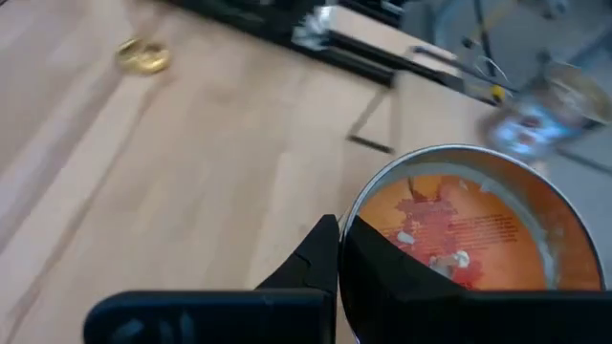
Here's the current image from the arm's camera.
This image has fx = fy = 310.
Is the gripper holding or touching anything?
It appears to be gripping the round, shiny-rimmed object with orange inside.

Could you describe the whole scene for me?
A blurry view looks across a pale wooden surface, with black gripper parts along the bottom edge and a round, shiny-rimmed object with orange inside its rim at the lower right. Small gold-coloured ring shapes sit at the upper left, and a long black bar runs along the top. A metallic cylindrical object and some cables are visible at the upper right.

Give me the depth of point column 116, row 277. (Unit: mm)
312 mm

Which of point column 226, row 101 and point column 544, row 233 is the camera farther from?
point column 226, row 101

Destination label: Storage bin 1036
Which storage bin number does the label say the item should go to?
Storage bin 1036

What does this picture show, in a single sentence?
It shows a black gripper beside a round, rimmed object with orange inside, above a light wooden work surface.

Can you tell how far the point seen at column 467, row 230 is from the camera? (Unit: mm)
129 mm

